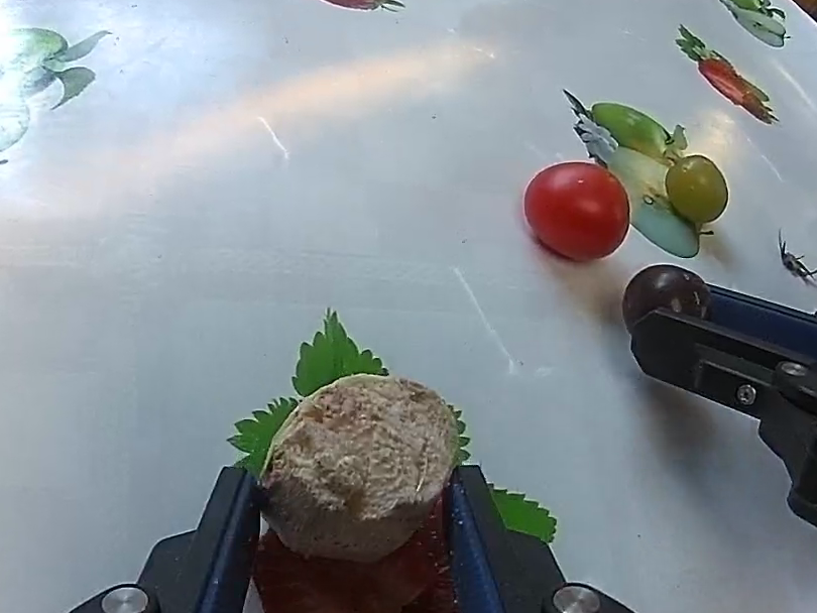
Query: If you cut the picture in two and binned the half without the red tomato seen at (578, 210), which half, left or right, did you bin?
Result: left
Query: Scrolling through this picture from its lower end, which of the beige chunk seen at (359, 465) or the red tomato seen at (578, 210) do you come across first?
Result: the beige chunk
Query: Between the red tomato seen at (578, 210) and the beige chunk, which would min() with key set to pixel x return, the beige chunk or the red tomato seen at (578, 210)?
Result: the beige chunk
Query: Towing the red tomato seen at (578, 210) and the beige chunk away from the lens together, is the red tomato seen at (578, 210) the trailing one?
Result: no
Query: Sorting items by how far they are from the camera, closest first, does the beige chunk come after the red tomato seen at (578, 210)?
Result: no
